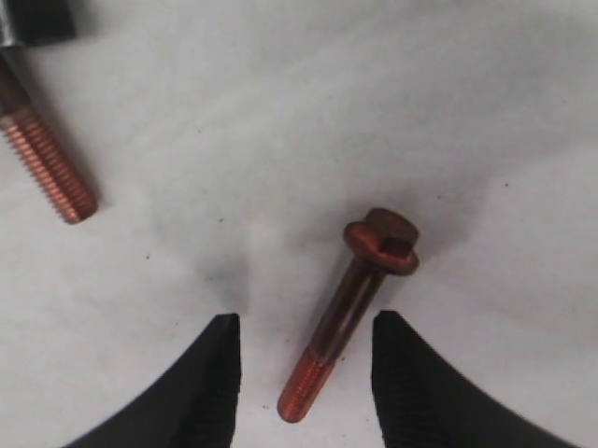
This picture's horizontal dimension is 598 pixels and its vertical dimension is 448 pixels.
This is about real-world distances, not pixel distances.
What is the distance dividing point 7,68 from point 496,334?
15.0 cm

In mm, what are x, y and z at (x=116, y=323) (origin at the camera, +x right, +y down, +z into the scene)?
(-55, 35, 136)

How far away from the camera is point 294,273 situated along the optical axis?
133mm

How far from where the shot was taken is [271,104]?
11.5cm

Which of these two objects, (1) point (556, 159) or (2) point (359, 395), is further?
(2) point (359, 395)

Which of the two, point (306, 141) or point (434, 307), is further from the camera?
point (434, 307)

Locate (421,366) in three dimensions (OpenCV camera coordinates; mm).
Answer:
(22, 30, 88)

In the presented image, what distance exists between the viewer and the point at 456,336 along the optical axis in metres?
0.144

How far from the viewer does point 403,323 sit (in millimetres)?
107

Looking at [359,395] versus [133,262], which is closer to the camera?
[133,262]

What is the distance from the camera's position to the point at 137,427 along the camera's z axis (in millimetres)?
70

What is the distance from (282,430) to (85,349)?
0.223 feet

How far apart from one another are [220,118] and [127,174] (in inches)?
1.12

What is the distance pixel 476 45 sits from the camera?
113 mm

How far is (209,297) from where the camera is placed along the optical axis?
13.4 centimetres

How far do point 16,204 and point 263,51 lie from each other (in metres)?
0.075

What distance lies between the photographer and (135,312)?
0.135 meters

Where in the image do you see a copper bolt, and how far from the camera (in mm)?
(355, 302), 126 mm
